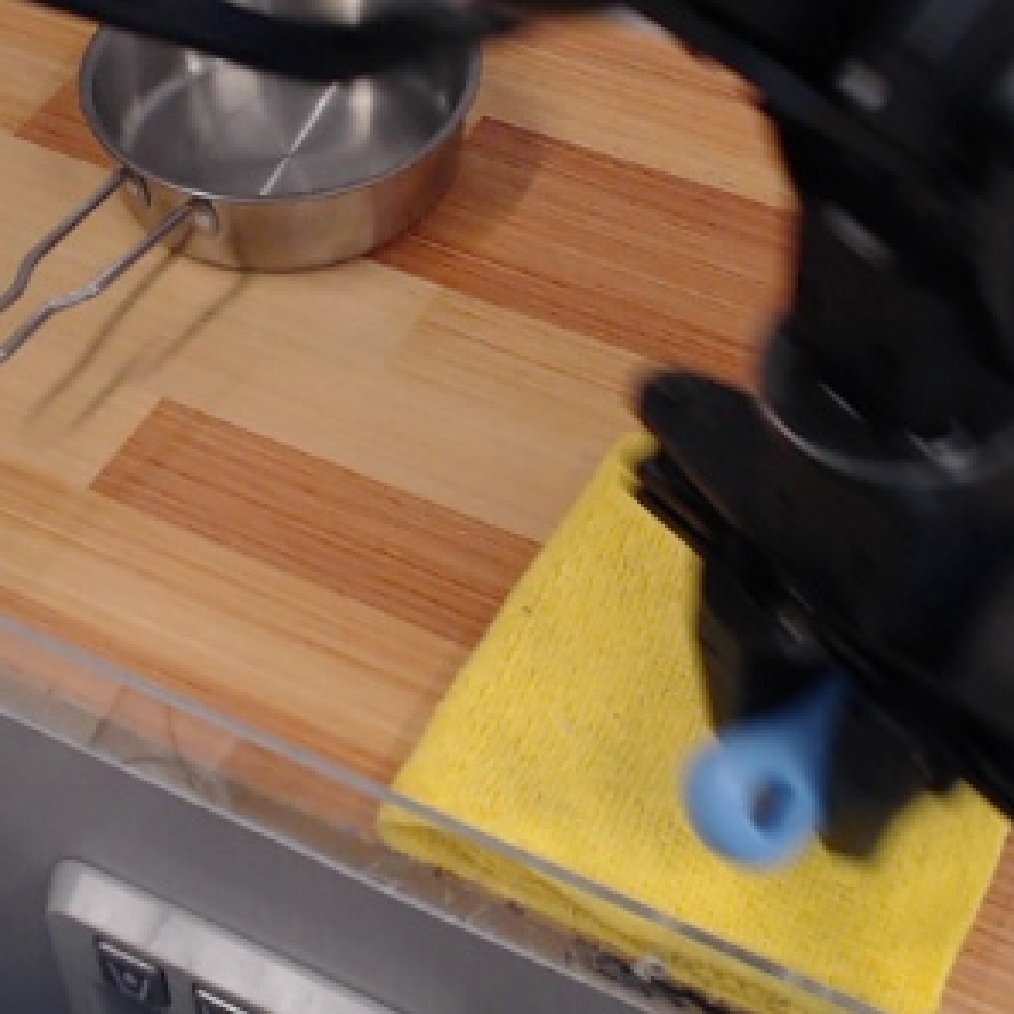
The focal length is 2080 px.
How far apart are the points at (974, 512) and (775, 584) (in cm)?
4.9
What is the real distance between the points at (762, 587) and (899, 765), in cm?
3.7
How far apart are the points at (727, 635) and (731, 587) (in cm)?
1.2
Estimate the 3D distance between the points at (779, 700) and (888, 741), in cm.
4.7
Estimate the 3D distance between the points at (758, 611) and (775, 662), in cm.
2.1
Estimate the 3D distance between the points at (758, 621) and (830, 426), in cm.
6.7
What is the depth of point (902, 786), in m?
0.330
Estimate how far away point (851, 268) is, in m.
0.273
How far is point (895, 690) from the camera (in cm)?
33.2
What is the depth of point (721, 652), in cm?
35.9
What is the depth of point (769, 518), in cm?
32.9
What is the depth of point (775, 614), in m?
0.349
